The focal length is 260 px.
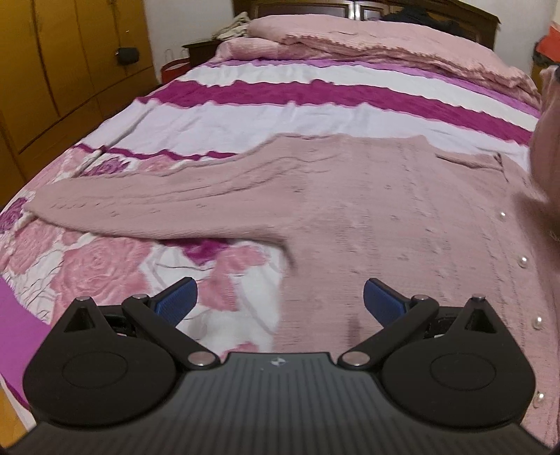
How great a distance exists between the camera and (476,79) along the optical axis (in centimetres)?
78.0

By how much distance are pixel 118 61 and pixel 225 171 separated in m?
2.244

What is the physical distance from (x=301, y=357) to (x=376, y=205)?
216 mm

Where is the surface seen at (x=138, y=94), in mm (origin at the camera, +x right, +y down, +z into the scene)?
(-1295, -1151, 1957)

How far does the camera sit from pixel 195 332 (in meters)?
0.167

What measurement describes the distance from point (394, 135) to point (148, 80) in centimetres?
250.5

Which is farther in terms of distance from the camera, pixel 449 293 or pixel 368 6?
pixel 368 6

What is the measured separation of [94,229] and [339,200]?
268mm

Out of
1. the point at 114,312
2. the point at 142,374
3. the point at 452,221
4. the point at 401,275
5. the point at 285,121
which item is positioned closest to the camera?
the point at 142,374

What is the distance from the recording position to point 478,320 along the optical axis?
0.231ft

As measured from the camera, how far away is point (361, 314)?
0.568 feet

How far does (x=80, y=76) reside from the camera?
1296mm

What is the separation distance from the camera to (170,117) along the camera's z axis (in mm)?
466

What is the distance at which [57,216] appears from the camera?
0.267 metres

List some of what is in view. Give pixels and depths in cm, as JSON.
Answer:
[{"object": "folded pink blanket", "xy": [368, 45], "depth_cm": 82.4}, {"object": "pink knitted cardigan", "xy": [368, 210], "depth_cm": 24.6}]

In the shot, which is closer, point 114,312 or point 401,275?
point 114,312

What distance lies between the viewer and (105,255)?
0.217 meters

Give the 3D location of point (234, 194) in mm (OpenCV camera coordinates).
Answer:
(-47, -26, 268)
